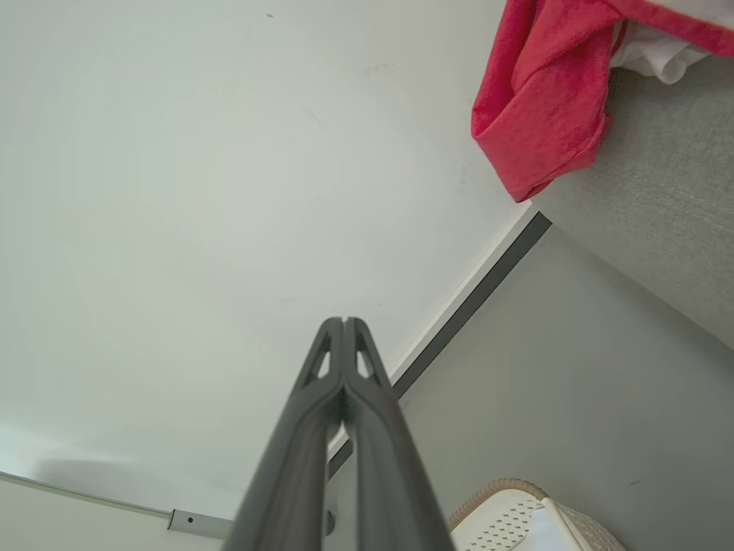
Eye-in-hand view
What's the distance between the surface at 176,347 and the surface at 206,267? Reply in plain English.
They're about 208mm apart.

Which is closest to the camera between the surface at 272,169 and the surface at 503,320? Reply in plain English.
The surface at 272,169 is the nearer one.

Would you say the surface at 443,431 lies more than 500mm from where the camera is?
Yes.

